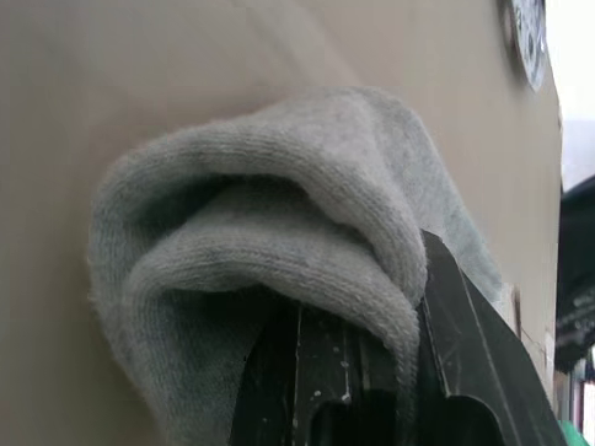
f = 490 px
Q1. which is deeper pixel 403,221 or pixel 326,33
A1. pixel 326,33

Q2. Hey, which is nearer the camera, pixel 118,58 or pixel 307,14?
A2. pixel 118,58

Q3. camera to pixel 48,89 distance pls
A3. 2.9 in

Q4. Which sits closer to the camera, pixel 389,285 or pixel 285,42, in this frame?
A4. pixel 389,285

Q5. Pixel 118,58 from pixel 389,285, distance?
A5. 2.3 in

